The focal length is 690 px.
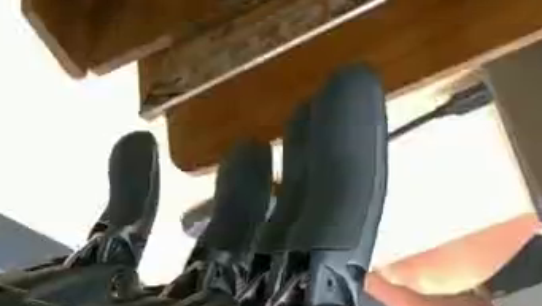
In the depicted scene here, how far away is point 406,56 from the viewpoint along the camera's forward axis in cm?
16.3

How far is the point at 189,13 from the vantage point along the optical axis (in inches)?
6.22

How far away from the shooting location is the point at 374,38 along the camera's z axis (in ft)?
0.556

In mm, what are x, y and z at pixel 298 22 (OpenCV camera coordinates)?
(6, -26, 139)

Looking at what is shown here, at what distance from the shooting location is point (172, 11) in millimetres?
161

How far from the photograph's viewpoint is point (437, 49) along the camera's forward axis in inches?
6.30

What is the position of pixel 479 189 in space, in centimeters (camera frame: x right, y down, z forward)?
(15.2, 2.7, 49.6)

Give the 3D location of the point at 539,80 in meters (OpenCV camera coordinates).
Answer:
(0.122, -0.033, 0.308)

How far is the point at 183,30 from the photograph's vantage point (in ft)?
0.518

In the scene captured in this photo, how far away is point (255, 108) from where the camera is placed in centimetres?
17.6

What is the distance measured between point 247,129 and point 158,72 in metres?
0.029

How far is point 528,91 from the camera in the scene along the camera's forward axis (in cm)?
30.8

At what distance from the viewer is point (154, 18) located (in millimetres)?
163
